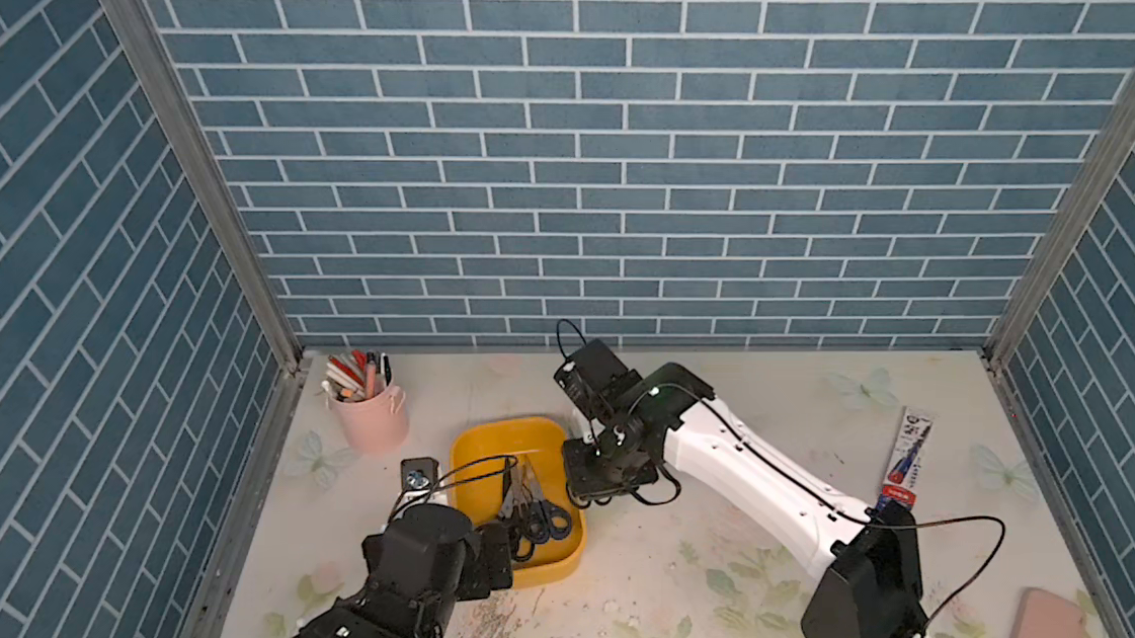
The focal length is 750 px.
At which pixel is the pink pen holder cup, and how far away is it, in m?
(378, 424), 1.071 m
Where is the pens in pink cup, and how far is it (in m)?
(357, 376), 1.064 m
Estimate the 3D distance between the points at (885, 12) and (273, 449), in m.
1.013
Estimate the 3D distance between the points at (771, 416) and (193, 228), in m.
0.858
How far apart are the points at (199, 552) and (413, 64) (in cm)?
70.4
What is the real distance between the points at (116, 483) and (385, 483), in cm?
32.7
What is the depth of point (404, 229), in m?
1.084
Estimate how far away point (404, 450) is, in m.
1.107
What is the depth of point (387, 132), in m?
0.977
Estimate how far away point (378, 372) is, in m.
1.050
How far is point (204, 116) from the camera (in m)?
0.955
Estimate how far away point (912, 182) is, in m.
1.035
